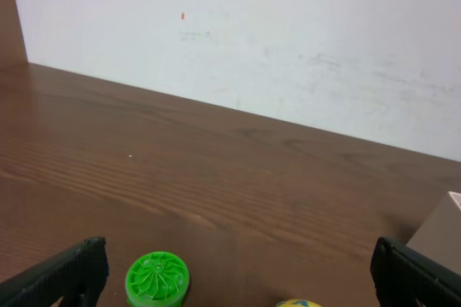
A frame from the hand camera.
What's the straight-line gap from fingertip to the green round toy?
0.164 m

